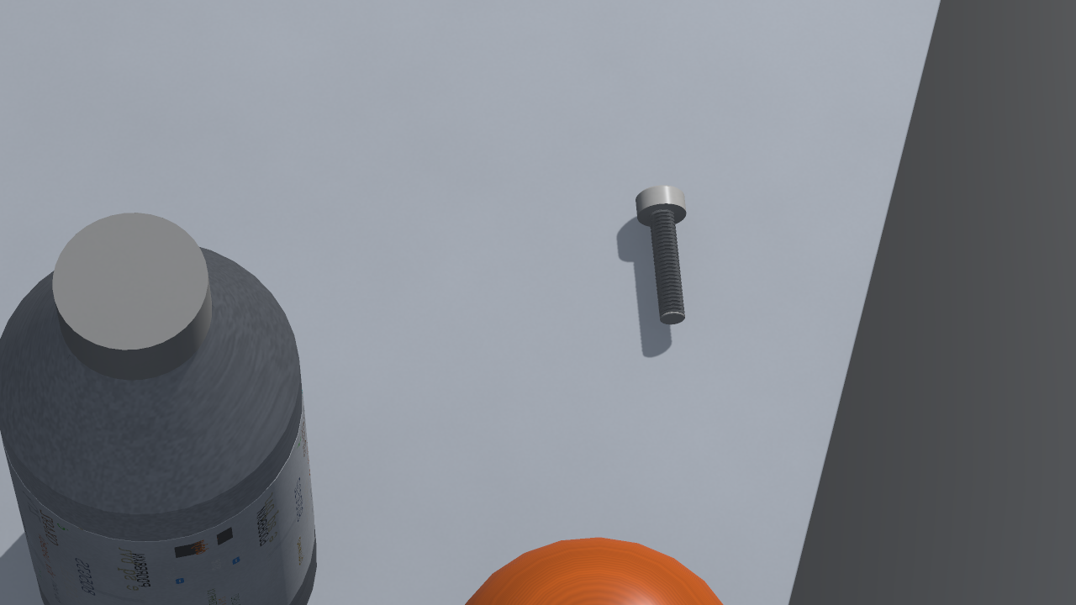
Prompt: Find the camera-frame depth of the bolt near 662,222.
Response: ~36.5 inches

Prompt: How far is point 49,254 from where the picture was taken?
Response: ~36.6 inches

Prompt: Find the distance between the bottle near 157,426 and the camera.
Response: ~31.1 inches

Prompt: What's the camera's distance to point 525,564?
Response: ~33.0 inches

